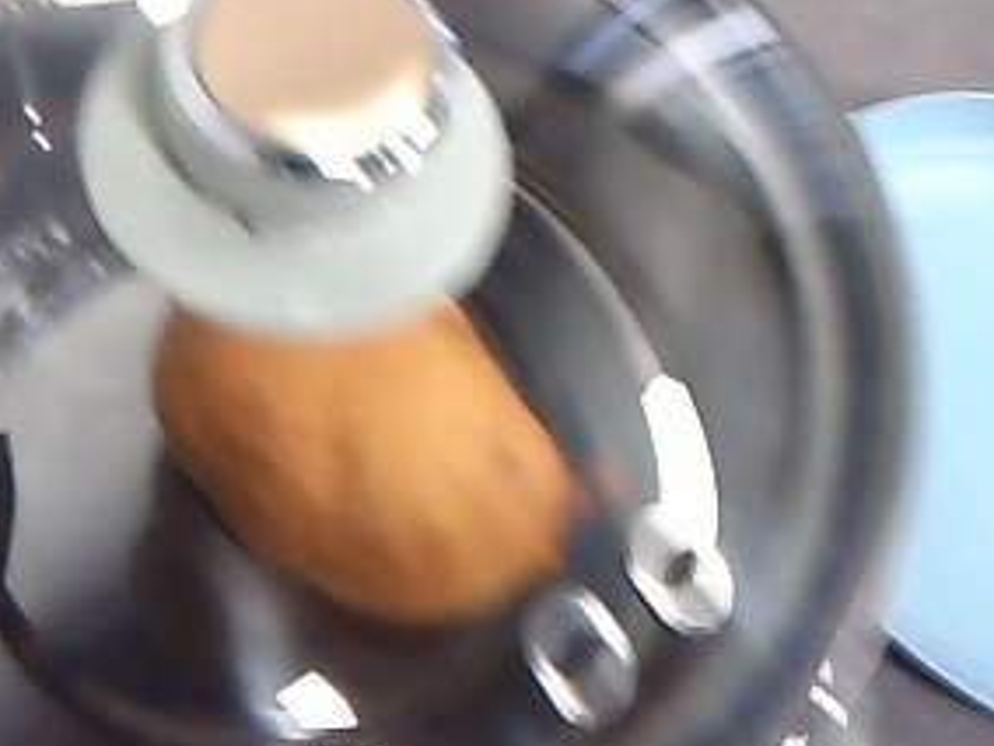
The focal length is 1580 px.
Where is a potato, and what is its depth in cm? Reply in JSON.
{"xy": [376, 467], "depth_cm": 31.1}
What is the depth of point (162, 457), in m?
0.38
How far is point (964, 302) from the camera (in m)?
0.48
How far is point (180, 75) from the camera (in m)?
0.25
